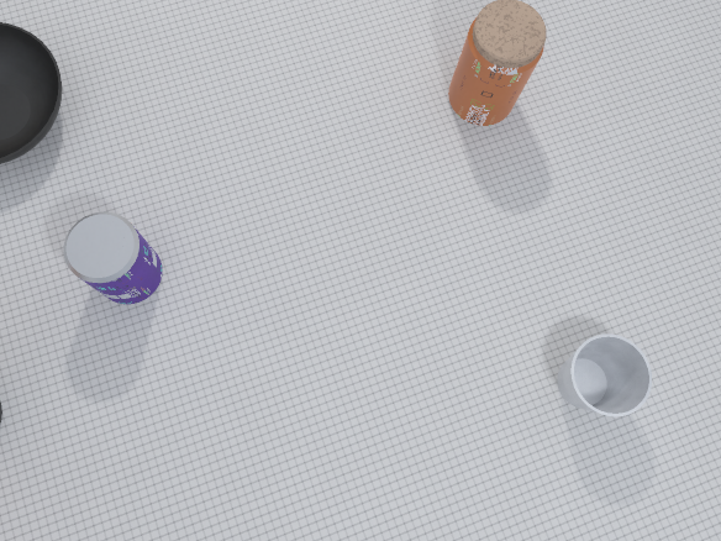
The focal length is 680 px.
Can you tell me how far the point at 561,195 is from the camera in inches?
32.59

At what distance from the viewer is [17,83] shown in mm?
822

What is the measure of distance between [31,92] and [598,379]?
75.2 cm

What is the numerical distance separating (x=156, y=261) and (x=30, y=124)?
0.809 feet

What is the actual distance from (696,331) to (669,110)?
0.28 meters

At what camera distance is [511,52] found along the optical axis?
2.326ft

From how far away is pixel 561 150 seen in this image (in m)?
0.84

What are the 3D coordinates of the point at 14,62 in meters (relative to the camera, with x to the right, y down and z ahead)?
(-0.420, -0.252, 0.819)

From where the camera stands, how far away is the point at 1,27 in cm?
79.2

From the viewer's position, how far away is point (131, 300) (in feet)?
2.45

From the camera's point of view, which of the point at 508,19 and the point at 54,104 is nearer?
the point at 508,19

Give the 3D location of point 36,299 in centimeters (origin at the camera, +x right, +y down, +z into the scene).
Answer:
(-36.6, 3.3, 76.2)

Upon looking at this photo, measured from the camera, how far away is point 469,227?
2.660 ft

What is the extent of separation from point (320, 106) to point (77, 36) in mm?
319

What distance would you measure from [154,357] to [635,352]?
51.7 cm

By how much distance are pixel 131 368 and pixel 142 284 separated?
99mm

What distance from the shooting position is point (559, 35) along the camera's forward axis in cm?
88.6

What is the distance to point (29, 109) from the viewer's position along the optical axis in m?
0.81

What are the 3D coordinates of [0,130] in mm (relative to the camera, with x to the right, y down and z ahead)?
(-430, -167, 807)
